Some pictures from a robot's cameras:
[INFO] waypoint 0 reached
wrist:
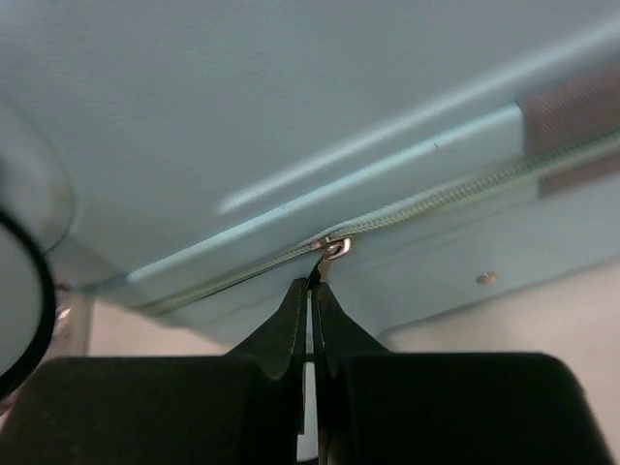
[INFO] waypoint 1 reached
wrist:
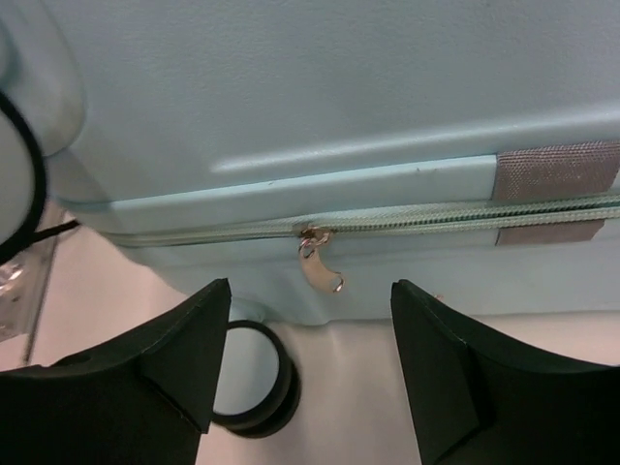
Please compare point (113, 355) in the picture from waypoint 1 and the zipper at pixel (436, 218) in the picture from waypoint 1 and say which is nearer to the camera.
The nearer one is point (113, 355) in the picture from waypoint 1.

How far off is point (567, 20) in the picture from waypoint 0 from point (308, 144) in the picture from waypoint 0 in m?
About 0.071 metres, straight-line.

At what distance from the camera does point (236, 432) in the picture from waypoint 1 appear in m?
Its depth is about 0.209 metres.

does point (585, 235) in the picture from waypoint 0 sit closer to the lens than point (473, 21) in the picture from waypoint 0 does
No.

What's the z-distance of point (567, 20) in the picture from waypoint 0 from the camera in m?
The depth is 0.092 metres.

